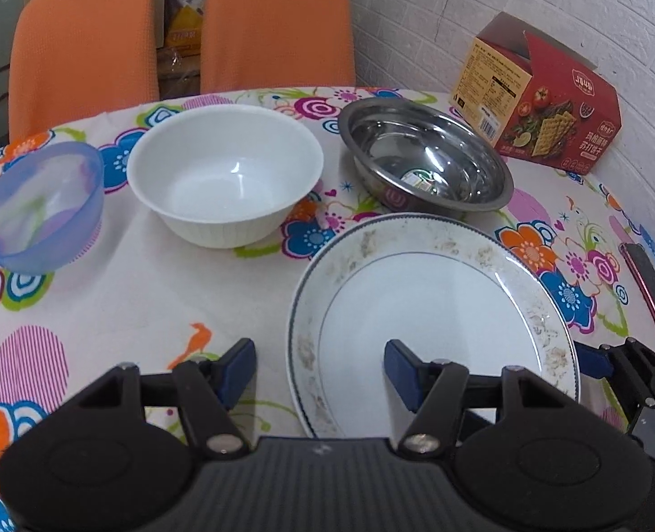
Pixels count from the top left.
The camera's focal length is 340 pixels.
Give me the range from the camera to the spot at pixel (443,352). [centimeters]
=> Roughly 18.3 cm.
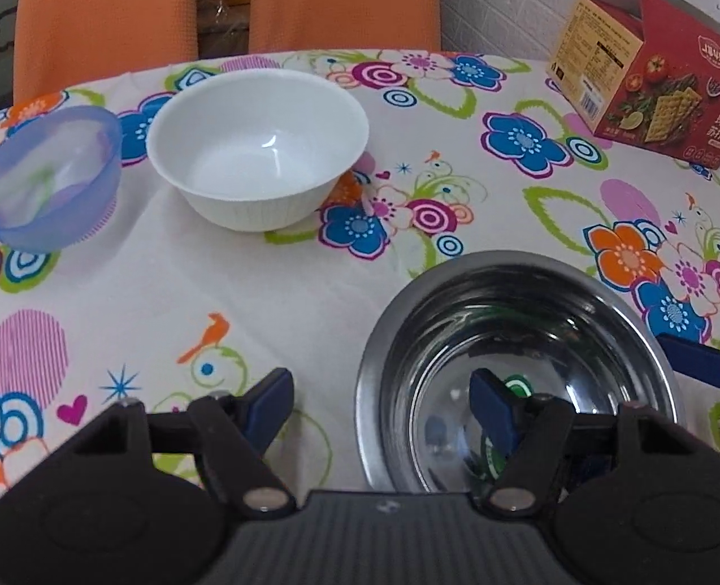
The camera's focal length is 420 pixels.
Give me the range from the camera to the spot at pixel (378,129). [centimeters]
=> Roughly 28.5 cm.
